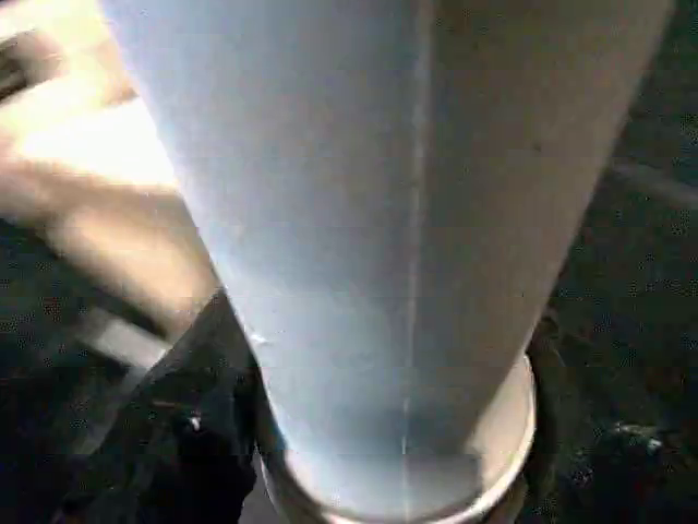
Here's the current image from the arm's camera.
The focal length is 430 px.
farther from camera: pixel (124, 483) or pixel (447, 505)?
Pixel (447, 505) is further.
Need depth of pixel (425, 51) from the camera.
Estimated at 3.6cm.
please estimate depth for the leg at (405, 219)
Somewhere near 4.5cm.
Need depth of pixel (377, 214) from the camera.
4.5cm, roughly.
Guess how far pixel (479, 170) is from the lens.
Estimated at 4.3cm.
